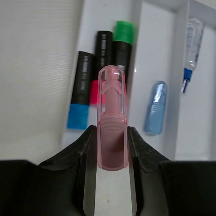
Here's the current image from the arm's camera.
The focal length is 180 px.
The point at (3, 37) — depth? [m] 0.226
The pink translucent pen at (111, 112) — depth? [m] 0.142
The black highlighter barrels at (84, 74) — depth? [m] 0.236
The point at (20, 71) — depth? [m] 0.228
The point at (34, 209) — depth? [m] 0.044
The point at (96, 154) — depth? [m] 0.116
